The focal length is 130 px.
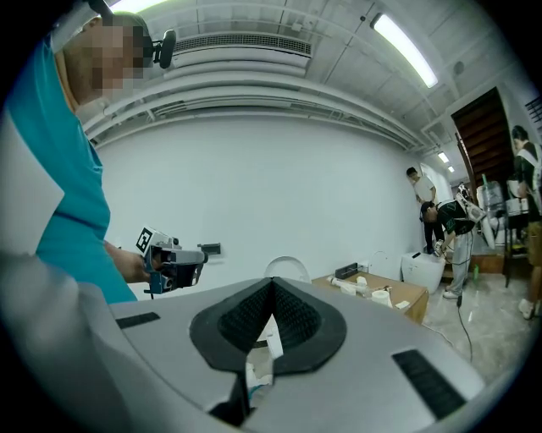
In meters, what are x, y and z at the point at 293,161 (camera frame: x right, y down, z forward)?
(0.228, -0.559, 1.297)

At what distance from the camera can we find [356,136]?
5.228 ft

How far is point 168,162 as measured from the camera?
1046 millimetres

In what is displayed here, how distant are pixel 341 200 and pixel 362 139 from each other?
1.233 metres

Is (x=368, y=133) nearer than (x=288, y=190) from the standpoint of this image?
No

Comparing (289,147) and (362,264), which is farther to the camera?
(289,147)

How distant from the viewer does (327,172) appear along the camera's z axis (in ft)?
4.451

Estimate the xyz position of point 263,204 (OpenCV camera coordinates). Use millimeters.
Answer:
(-76, -92, 1164)

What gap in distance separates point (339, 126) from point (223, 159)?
170.8 cm

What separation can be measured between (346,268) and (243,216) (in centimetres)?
109.4

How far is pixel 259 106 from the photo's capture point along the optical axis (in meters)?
1.282

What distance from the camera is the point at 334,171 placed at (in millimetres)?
1381

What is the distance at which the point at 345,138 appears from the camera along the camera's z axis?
5.022 ft

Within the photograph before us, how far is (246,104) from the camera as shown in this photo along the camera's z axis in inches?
48.30

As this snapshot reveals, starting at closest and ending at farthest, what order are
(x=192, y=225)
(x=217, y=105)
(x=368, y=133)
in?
(x=192, y=225) < (x=217, y=105) < (x=368, y=133)

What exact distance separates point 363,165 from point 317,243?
132.9 centimetres

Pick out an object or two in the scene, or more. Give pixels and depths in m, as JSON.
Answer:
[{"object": "lid", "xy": [287, 269], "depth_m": 0.886}]

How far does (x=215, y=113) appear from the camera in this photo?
3.855 feet
